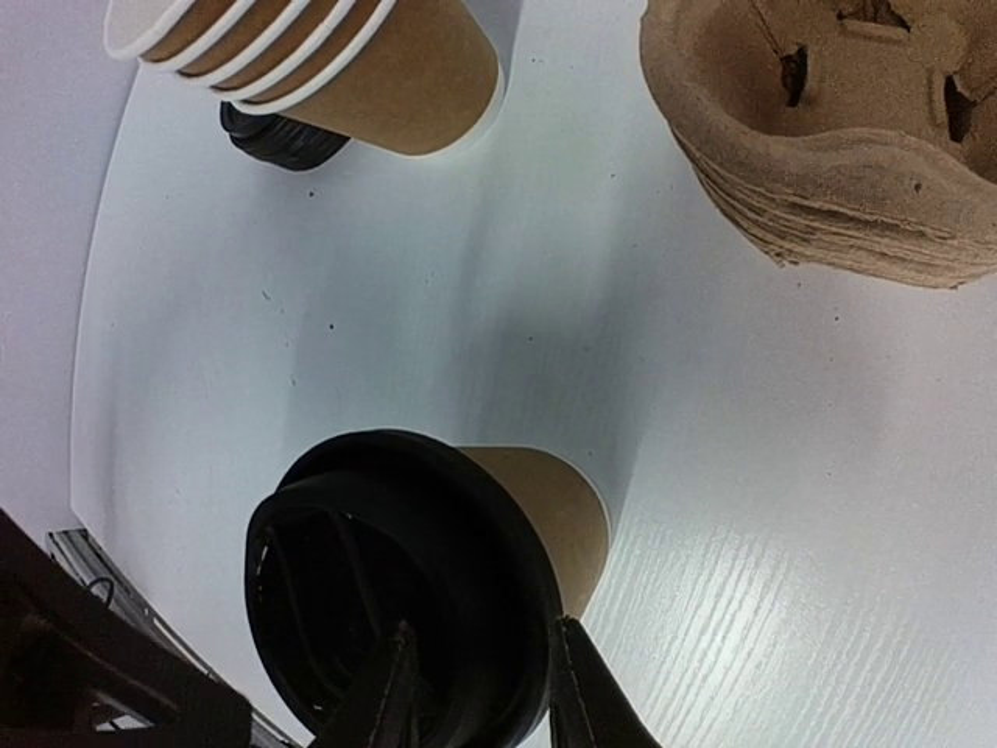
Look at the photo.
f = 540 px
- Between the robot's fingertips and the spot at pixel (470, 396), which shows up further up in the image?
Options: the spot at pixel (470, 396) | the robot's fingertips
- the spot at pixel (470, 396)
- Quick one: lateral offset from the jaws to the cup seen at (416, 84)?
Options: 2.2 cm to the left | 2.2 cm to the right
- 2.2 cm to the left
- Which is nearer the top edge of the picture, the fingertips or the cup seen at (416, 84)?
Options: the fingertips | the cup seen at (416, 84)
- the cup seen at (416, 84)
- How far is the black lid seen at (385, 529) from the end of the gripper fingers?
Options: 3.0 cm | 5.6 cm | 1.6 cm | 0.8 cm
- 3.0 cm
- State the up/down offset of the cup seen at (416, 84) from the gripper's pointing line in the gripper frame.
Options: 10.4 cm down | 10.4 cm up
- 10.4 cm up
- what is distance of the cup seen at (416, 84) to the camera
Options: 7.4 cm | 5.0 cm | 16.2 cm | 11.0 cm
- 16.2 cm
